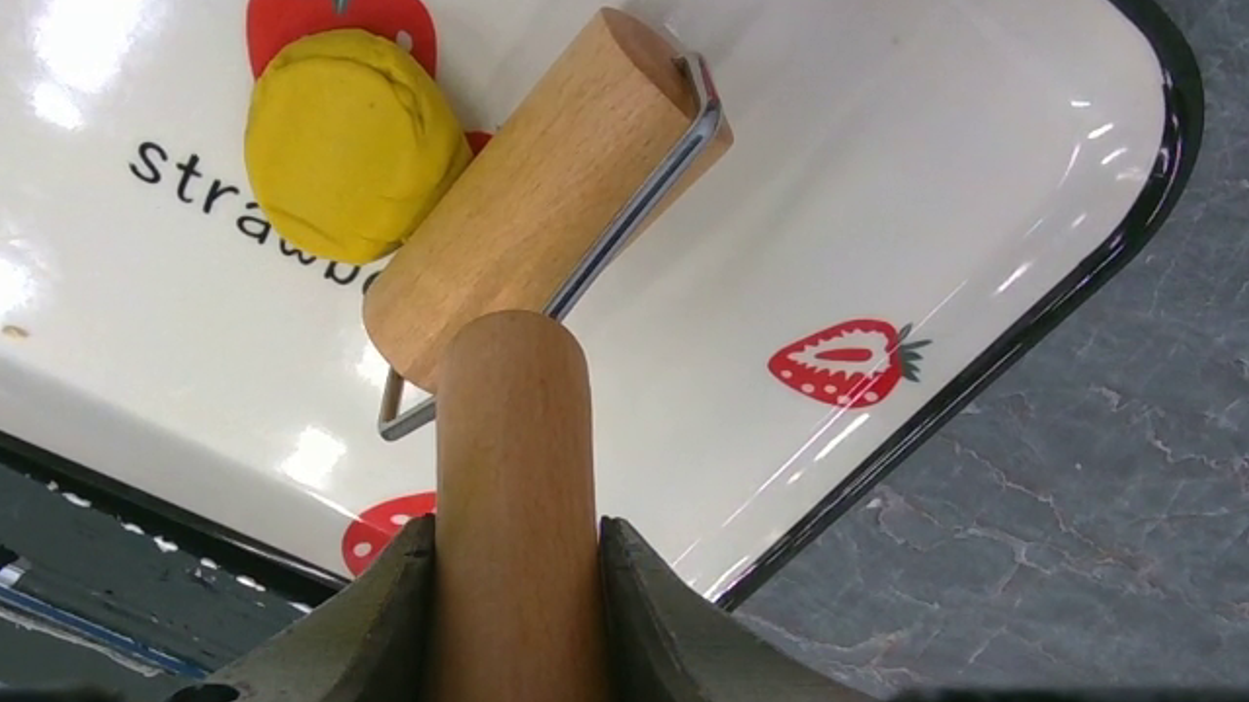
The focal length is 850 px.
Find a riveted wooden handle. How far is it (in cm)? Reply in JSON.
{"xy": [484, 260], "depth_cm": 18.9}
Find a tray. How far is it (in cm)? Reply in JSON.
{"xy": [67, 297], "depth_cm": 24.4}
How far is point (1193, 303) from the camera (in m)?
0.25
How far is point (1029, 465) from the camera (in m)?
0.28
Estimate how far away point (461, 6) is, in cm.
19.9
